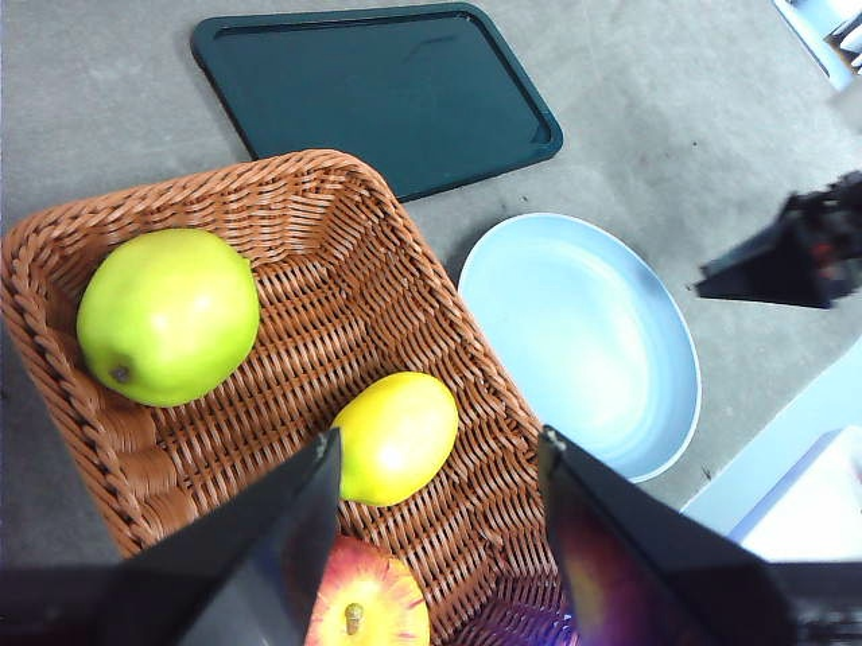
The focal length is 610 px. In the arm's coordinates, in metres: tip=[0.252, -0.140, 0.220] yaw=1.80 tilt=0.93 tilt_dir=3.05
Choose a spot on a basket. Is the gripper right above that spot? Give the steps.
Basket: at (446, 325)
Spot straight below the gripper: (276, 572)
Gap right in the picture ≈ 0.067 m
Gap up in the picture ≈ 0.124 m
Picture right, in the arm's axes = (cos(yaw), sin(yaw)) = (cos(1.80), sin(1.80)) = (-0.227, 0.974)
Picture up, in the arm's axes = (-sin(yaw), cos(yaw)) = (-0.974, -0.227)
Move = gap right × picture right + gap up × picture up = 0.067 × (-0.227, 0.974) + 0.124 × (-0.974, -0.227) = (-0.136, 0.037) m
New position = tip + move = (0.252, -0.140) + (-0.136, 0.037) = (0.116, -0.103) m
Length of the move = √((-0.136)² + 0.037²) = 0.141 m
Lined up (within 0.02 m)? 0.141 ≥ 0.02, so no
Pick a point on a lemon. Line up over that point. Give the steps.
Lemon: at (393, 438)
Spot straight below the gripper: (276, 572)
Gap right in the picture ≈ 0.036 m
Gap up in the picture ≈ 0.051 m
Picture right, in the arm's axes = (cos(yaw), sin(yaw)) = (cos(1.80), sin(1.80)) = (-0.227, 0.974)
Picture up, in the arm's axes = (-sin(yaw), cos(yaw)) = (-0.974, -0.227)
Move = gap right × picture right + gap up × picture up = 0.036 × (-0.227, 0.974) + 0.051 × (-0.974, -0.227) = (-0.058, 0.023) m
New position = tip + move = (0.252, -0.140) + (-0.058, 0.023) = (0.194, -0.117) m
Length of the move = √((-0.058)² + 0.023²) = 0.062 m
Lined up before the move (within 0.02 m)? 0.062 ≥ 0.02, so no
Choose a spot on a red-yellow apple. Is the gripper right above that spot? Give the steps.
Red-yellow apple: at (368, 606)
Spot straight below the gripper: (276, 572)
Gap right in the picture ≈ 0.024 m
Gap up in the picture ≈ -0.020 m
Picture right, in the arm's axes = (cos(yaw), sin(yaw)) = (cos(1.80), sin(1.80)) = (-0.227, 0.974)
Picture up, in the arm's axes = (-sin(yaw), cos(yaw)) = (-0.974, -0.227)
Move = gap right × picture right + gap up × picture up = 0.024 × (-0.227, 0.974) + (-0.020) × (-0.974, -0.227) = (0.014, 0.028) m
New position = tip + move = (0.252, -0.140) + (0.014, 0.028) = (0.266, -0.112) m
Length of the move = √(0.014² + 0.028²) = 0.031 m
Lined up (within 0.02 m)? 0.031 ≥ 0.02, so no
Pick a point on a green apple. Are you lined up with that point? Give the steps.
Green apple: at (167, 315)
Spot straight below the gripper: (276, 572)
Gap right in the picture ≈ -0.069 m
Gap up in the picture ≈ 0.085 m
Picture right, in the arm's axes = (cos(yaw), sin(yaw)) = (cos(1.80), sin(1.80)) = (-0.227, 0.974)
Picture up, in the arm's axes = (-sin(yaw), cos(yaw)) = (-0.974, -0.227)
Move = gap right × picture right + gap up × picture up = -0.069 × (-0.227, 0.974) + 0.085 × (-0.974, -0.227) = (-0.067, -0.087) m
New position = tip + move = (0.252, -0.140) + (-0.067, -0.087) = (0.185, -0.227) m
Length of the move = √((-0.067)² + (-0.087)²) = 0.110 m
Lined up (within 0.02 m)? 0.110 ≥ 0.02, so no
